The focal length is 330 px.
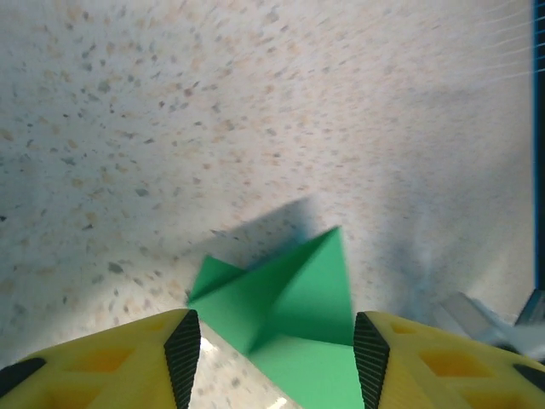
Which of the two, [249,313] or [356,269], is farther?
[356,269]

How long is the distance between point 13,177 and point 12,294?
3.2 centimetres

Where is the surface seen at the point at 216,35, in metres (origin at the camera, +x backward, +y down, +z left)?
(-0.130, -0.066, 0.022)

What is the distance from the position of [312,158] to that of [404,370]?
0.398 feet

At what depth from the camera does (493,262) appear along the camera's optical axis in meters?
0.377

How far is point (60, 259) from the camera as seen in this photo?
98mm

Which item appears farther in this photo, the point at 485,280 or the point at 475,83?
the point at 485,280

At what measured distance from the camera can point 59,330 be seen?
0.322 ft

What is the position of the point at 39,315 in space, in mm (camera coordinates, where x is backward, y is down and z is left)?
(-95, 32, 67)

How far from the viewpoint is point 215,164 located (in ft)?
0.432

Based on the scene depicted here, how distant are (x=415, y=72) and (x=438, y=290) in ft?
0.581

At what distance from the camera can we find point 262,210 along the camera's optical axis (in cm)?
14.9

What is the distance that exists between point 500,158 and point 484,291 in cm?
15.3

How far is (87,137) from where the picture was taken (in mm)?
101

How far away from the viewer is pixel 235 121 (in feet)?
0.450

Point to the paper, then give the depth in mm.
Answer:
[289,298], 125 mm

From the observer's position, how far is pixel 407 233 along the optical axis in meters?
0.238

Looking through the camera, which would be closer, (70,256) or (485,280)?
(70,256)
